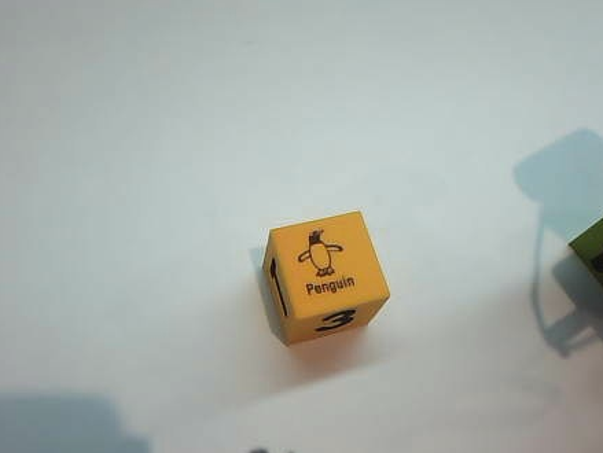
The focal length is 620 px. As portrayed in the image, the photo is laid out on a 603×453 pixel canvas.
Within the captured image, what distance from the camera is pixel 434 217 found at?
39.9 centimetres

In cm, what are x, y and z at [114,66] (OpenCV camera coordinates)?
(-12.0, -10.3, 41.2)

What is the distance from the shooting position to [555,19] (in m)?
0.493

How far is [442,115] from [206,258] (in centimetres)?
19.5

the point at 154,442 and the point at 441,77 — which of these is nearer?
the point at 154,442

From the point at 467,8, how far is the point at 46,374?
0.390 m

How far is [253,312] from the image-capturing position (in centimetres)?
35.5

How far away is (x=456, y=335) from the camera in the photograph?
14.44 inches

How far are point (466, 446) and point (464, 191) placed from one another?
16.3 centimetres

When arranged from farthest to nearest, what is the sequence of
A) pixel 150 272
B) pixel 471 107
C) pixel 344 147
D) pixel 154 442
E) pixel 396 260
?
1. pixel 471 107
2. pixel 344 147
3. pixel 396 260
4. pixel 150 272
5. pixel 154 442

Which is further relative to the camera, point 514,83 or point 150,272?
point 514,83

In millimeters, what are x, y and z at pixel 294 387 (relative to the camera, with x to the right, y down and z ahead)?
(-4, 88, 341)

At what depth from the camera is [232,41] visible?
434 millimetres

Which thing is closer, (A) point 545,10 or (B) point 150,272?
(B) point 150,272

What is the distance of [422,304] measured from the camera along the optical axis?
1.222 ft

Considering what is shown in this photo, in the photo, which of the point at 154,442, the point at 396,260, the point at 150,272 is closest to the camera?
the point at 154,442

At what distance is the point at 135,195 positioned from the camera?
1.233 ft

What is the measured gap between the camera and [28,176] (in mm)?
371

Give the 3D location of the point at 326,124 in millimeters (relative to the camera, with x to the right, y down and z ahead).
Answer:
(17, -69, 417)

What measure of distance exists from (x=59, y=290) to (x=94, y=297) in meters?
0.018

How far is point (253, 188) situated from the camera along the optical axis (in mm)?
389

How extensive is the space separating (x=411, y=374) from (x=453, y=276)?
69 mm

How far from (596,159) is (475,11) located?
149mm
